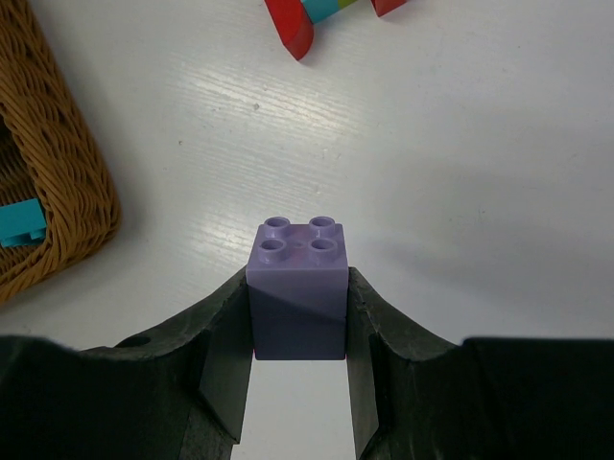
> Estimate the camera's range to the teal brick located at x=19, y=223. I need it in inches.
Looks like 9.0 inches.
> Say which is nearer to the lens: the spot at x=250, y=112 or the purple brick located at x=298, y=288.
The purple brick located at x=298, y=288, I think.
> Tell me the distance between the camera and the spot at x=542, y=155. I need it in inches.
It's roughly 8.8 inches from the lens.
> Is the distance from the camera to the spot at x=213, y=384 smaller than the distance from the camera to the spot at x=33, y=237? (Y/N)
Y
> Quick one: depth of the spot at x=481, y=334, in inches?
It's about 9.6 inches away.
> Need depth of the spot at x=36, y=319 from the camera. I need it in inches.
Approximately 12.7 inches.
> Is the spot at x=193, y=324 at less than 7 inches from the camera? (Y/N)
Y
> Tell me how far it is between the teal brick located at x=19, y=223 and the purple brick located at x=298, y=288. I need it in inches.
Best guess: 8.3 inches.
